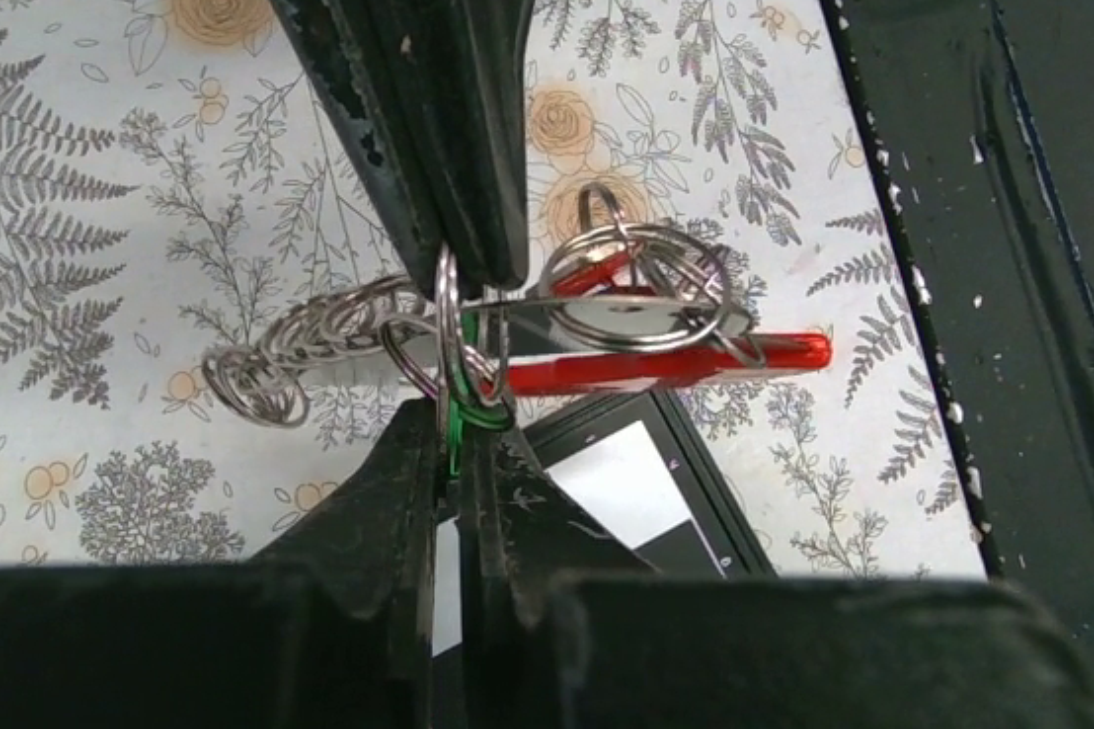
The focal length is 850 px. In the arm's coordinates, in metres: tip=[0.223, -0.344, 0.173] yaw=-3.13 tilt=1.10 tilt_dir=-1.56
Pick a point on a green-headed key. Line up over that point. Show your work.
Green-headed key: pixel (457, 421)
Where the gripper would land: (470, 469)
Offset right in the picture ≈ 0.000 m
Offset up in the picture ≈ -0.002 m
Picture right, in the arm's axes = (cos(yaw), sin(yaw)) = (cos(-3.13), sin(-3.13)) = (-1.000, -0.012)
Picture up, in the arm's axes = (-sin(yaw), cos(yaw)) = (0.012, -1.000)
Move = offset right × picture right + offset up × picture up = 0.000 × (-1.000, -0.012) + (-0.002) × (0.012, -1.000) = (0.000, 0.002) m
Goal = tip + move = (0.223, -0.344) + (0.000, 0.002) = (0.223, -0.342) m
Length of the move = √(0.000² + 0.002²) = 0.002 m
Already lined up (within 0.02 m)? 0.002 < 0.02, so yes
